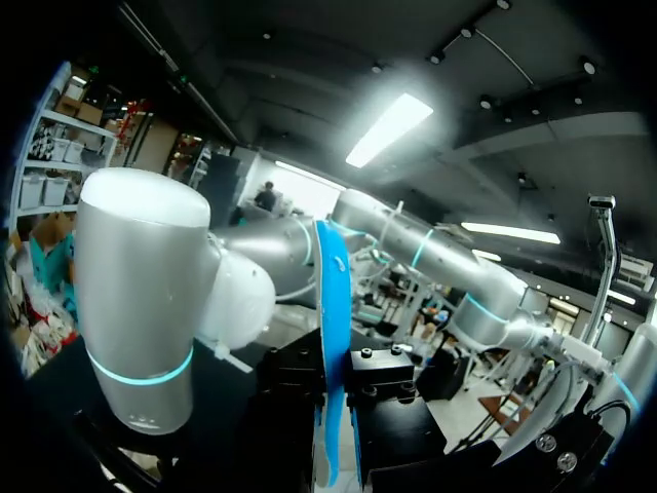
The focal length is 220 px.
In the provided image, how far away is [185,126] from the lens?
2.872m

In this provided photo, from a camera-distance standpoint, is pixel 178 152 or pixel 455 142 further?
pixel 178 152

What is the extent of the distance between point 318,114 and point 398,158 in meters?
1.518

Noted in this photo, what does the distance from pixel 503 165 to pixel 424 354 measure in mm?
2620

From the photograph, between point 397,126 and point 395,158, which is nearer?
point 397,126

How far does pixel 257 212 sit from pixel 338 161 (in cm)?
293.8

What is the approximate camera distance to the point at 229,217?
5.845 feet

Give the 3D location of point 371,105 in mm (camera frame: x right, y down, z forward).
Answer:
(467, -1859, 2270)

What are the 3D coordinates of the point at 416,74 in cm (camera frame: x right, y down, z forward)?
(80.1, -173.4, 147.3)

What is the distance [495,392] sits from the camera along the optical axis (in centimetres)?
180.7

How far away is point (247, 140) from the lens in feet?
13.152

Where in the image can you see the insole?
(332, 308)

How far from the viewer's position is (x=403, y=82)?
1658 mm

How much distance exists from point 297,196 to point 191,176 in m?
2.254

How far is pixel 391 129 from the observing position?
186.2cm

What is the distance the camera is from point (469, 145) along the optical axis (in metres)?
1.881

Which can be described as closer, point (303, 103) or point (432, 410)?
point (432, 410)

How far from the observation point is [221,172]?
66.64 inches
